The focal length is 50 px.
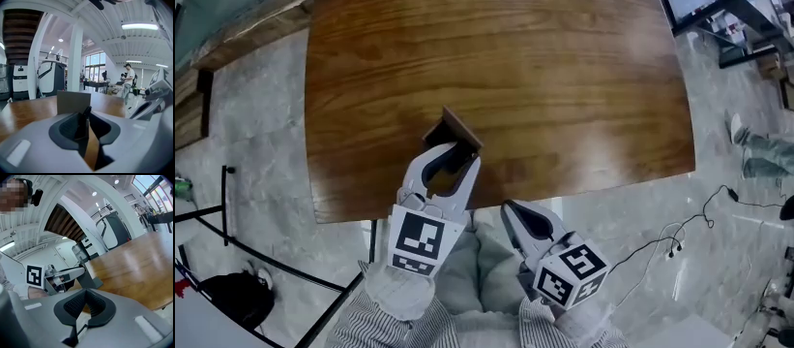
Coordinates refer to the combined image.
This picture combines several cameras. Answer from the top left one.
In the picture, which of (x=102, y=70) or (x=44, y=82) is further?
(x=102, y=70)

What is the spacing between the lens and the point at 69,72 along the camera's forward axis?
1094 millimetres

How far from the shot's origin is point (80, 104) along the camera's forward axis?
0.370ft

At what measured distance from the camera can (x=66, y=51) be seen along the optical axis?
546.7cm

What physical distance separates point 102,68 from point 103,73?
0.864 m

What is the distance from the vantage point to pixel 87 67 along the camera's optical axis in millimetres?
6969

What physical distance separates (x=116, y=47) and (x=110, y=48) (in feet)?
1.345

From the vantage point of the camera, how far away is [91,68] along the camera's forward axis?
668.3 cm

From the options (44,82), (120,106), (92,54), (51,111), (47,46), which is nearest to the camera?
(51,111)

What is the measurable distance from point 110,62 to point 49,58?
6965 mm

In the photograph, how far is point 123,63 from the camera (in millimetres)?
4335

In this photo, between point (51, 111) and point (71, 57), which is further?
point (71, 57)

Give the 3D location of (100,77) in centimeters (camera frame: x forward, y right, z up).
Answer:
(620.9, 170.0, 106.5)

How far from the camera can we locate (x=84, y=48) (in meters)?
6.028

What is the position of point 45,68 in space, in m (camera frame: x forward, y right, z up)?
(0.948, -0.949, 0.440)

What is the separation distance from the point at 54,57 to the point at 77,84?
6.247m

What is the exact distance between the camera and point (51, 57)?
4903mm
